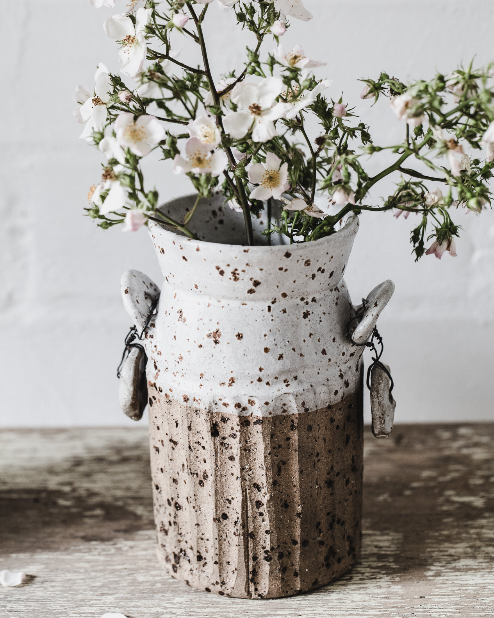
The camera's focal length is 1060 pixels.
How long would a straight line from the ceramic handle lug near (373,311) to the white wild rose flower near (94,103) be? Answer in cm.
Estimated: 18.5 cm.
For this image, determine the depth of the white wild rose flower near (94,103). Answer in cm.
The white wild rose flower near (94,103) sits about 54.2 cm away.
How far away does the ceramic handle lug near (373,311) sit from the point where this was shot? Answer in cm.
57.7 cm.
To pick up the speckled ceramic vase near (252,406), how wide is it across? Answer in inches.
Best guess: 4.6 in.
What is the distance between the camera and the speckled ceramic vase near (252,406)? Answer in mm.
It's 569 mm away.
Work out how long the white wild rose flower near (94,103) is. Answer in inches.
That's around 1.6 in.
